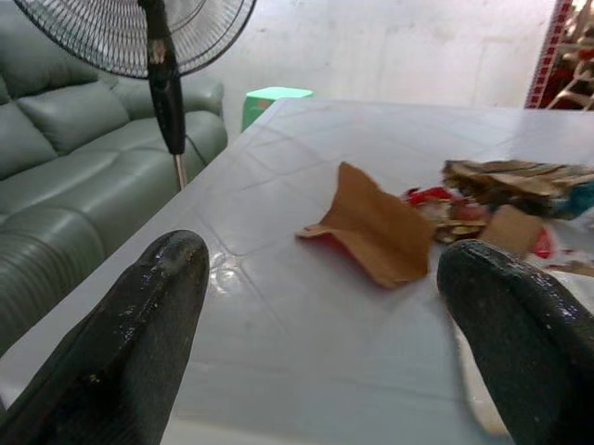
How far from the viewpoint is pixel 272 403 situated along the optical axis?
18.9cm

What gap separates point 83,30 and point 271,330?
68.6 cm

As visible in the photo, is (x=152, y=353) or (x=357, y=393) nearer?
(x=152, y=353)

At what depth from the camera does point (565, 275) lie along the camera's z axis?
0.238m

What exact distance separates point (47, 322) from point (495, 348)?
253mm

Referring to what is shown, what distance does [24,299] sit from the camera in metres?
0.826

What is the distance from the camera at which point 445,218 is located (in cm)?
31.0

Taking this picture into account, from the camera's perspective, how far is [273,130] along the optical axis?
0.623 meters

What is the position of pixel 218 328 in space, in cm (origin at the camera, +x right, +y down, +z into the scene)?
(-5.0, 6.6, 23.2)

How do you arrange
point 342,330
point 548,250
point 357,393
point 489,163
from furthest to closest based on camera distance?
point 489,163, point 548,250, point 342,330, point 357,393

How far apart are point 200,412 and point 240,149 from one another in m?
0.402

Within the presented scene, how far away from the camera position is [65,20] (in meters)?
0.636

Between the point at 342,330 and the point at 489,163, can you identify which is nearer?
the point at 342,330

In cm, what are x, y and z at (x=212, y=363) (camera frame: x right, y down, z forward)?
(-4.9, 7.9, 20.9)

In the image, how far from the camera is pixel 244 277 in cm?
27.8

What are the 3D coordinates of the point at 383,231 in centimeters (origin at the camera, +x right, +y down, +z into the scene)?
(6.6, 0.7, 29.8)

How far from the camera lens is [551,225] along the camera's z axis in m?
0.342

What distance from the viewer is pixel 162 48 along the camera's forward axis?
2.465 ft

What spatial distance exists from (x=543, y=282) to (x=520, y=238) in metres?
0.240

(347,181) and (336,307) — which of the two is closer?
(336,307)

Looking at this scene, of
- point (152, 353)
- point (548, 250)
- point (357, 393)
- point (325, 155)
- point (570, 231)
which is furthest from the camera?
point (325, 155)

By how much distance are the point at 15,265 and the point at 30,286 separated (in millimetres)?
57

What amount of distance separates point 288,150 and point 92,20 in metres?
0.447
